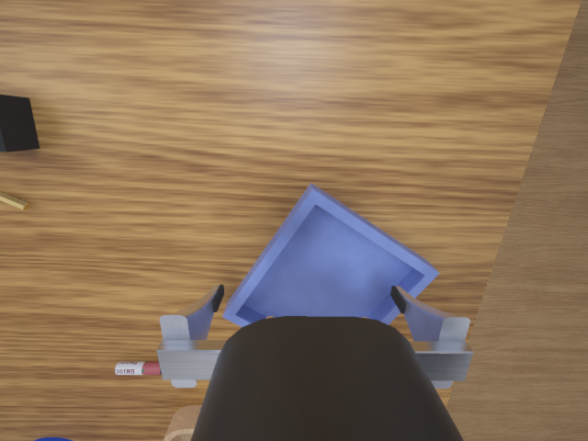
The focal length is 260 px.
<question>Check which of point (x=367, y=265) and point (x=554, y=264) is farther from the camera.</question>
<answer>Ranking point (x=367, y=265) and point (x=554, y=264) by depth, the farther comes out as point (x=554, y=264).</answer>
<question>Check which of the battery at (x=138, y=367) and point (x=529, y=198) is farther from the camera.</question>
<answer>Ranking the battery at (x=138, y=367) and point (x=529, y=198) by depth, the farther comes out as point (x=529, y=198).</answer>
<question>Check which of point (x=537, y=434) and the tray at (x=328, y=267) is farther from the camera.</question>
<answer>Ranking point (x=537, y=434) and the tray at (x=328, y=267) by depth, the farther comes out as point (x=537, y=434).</answer>
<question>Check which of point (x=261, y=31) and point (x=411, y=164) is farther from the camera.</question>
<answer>Ranking point (x=261, y=31) and point (x=411, y=164) by depth, the farther comes out as point (x=411, y=164).</answer>
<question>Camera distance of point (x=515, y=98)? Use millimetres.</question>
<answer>The distance between the lens and point (x=515, y=98) is 165 millimeters.</answer>
